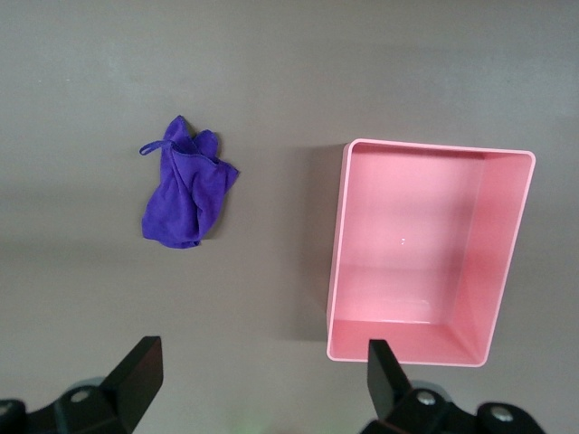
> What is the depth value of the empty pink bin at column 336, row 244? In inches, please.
Approx. 20.5 inches.
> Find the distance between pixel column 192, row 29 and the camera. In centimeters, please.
Approx. 49.1 centimeters.
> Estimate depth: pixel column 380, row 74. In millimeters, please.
Approx. 509 millimeters.
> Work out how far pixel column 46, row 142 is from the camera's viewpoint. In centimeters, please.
Approx. 52.9 centimeters.
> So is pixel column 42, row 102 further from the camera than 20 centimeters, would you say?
Yes.
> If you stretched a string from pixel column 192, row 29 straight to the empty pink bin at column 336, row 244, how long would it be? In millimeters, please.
Approx. 371 millimeters.
